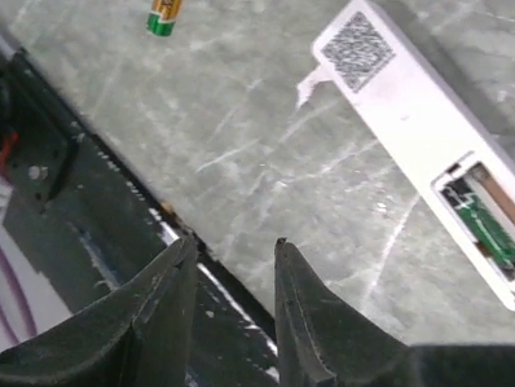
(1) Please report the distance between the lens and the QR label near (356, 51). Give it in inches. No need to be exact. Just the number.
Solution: 10
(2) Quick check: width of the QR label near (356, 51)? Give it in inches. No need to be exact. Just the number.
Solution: 1
